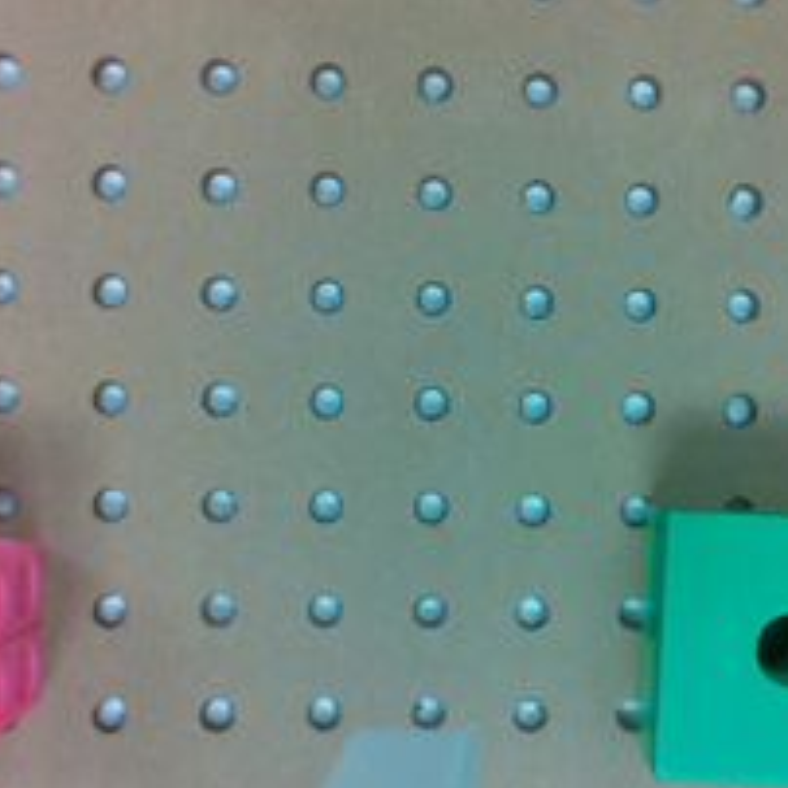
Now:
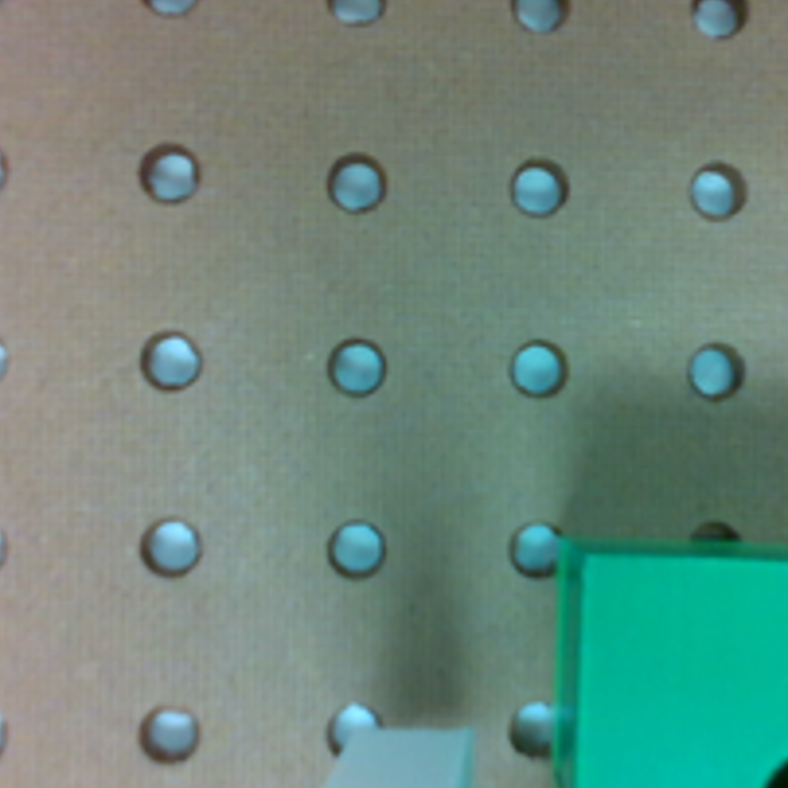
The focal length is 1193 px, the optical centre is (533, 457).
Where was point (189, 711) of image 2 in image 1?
[440, 599]
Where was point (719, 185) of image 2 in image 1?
[744, 301]
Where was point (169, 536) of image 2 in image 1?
[428, 501]
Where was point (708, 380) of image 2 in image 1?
[735, 414]
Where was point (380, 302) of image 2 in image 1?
[548, 369]
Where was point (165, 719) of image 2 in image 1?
[426, 603]
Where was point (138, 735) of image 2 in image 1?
[412, 611]
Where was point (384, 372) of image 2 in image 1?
[550, 409]
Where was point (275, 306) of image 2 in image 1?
[489, 372]
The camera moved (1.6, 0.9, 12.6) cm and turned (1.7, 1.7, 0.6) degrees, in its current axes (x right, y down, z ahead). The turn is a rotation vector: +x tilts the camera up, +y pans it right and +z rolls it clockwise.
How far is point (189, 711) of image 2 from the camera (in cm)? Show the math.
In image 1: (440, 599)
Lens distortion: small
With the camera's turn undone = (440, 599) rotated by (-1.7, -1.7, -0.6) degrees = (406, 637)
Parallax in x = 406 - 189 = 217 px
Pixels from centre = 406 - 533 = -127 px
Depth = (focal length · move right - pixels from centre · move ahead) / parallax = (1193 · 1.6 - (-127) · 12.6) / 217 = (1908.8 - (-1600.2)) / 217 = 3509 / 217 = 16.2 cm
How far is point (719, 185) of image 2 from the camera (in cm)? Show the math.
In image 1: (744, 301)
Lens distortion: small
With the camera's turn undone = (744, 301) rotated by (-1.7, -1.7, -0.6) degrees = (706, 336)
Parallax in y = 336 - 185 = 151 px
Pixels from centre = 336 - 457 = -121 px
Depth = (focal length · move down - pixels from centre · move ahead) / parallax = (1193 · 0.9 - (-121) · 12.6) / 151 = (1073.7 - (-1524.6)) / 151 = 2598.3 / 151 = 17.2 cm
